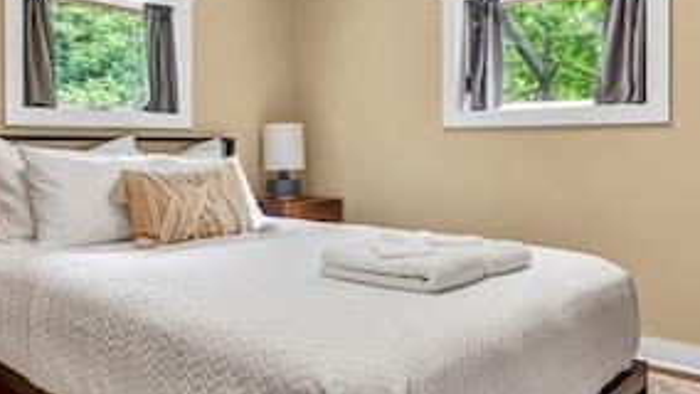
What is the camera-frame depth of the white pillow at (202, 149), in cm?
382.2
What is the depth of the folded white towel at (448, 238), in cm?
226.0
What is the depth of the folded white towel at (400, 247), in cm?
201.6
